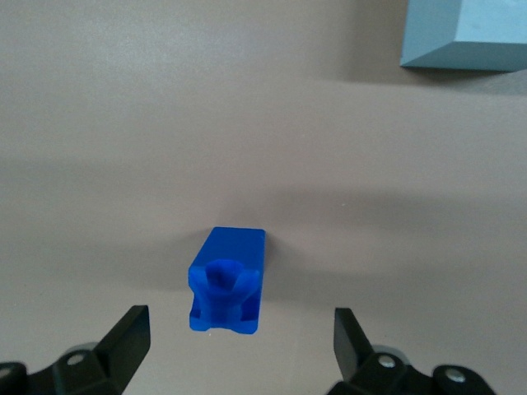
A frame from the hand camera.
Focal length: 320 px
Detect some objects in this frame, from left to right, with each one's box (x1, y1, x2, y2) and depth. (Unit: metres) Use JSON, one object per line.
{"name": "blue plastic block", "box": [189, 227, 265, 334], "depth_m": 0.202}
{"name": "blue plastic block", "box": [400, 0, 527, 72], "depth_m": 0.164}

